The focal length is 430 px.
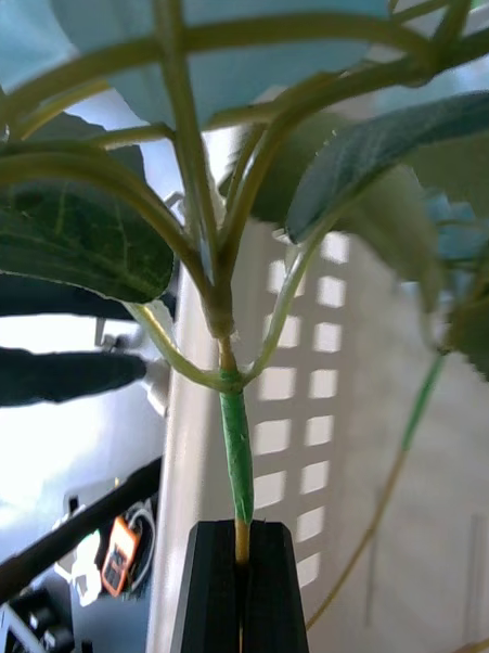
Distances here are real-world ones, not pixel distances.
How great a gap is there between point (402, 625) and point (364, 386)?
0.397ft

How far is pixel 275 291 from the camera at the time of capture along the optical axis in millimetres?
202

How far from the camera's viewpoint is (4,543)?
1911 mm

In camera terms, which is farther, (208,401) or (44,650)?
(44,650)

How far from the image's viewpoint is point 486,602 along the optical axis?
197 millimetres

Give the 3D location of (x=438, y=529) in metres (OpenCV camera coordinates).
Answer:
(0.097, 0.102, 0.212)

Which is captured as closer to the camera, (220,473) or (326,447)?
(220,473)

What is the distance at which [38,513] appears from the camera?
5.818ft

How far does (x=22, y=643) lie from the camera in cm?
155.2

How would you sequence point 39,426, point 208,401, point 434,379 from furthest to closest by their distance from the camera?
point 39,426 > point 434,379 > point 208,401

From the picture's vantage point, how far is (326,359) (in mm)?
237

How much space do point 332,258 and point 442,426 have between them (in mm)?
105

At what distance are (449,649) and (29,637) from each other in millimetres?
1840

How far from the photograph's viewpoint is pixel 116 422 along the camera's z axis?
152.1cm

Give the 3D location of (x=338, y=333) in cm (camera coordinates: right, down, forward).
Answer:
(5.4, 0.4, 24.5)

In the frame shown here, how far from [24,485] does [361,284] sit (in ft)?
6.762

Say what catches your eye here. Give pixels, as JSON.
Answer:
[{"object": "blue flower", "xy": [230, 408]}]

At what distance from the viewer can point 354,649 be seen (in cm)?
22.4
